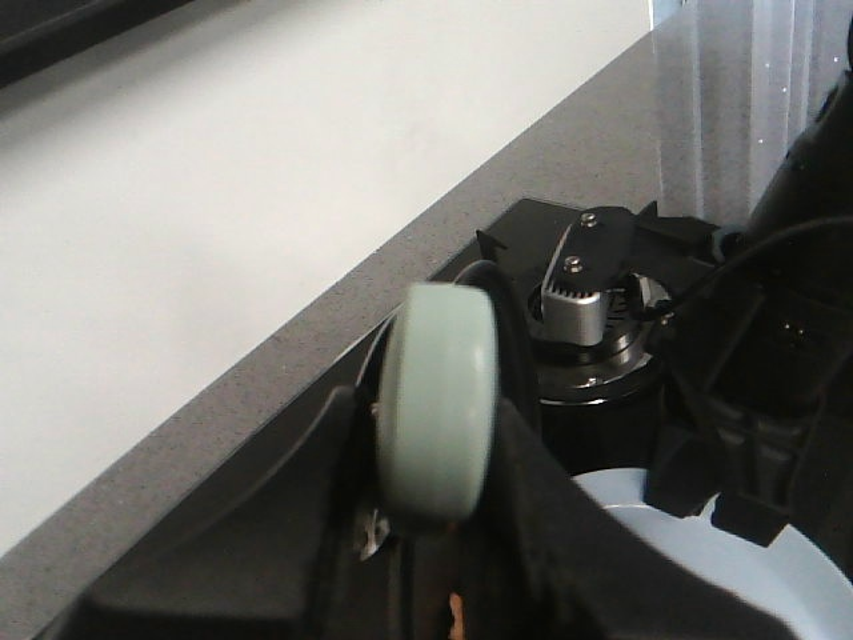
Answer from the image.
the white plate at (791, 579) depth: 31.5 cm
